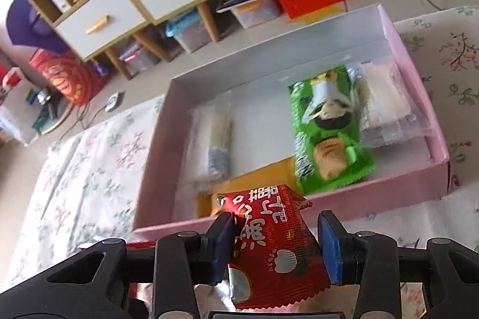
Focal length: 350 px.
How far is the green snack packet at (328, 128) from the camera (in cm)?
25.7
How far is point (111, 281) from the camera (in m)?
0.068
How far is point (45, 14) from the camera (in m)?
1.029
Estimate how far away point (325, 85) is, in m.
0.271
